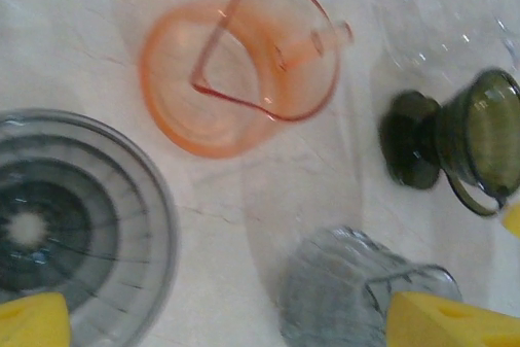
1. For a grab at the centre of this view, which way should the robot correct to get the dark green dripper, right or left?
Right
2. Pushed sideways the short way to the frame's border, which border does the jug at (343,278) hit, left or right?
Right
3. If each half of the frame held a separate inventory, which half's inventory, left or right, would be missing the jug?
Left
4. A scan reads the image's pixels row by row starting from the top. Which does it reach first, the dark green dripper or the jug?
The dark green dripper
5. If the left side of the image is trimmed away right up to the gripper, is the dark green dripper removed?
No
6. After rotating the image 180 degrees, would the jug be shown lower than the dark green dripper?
No
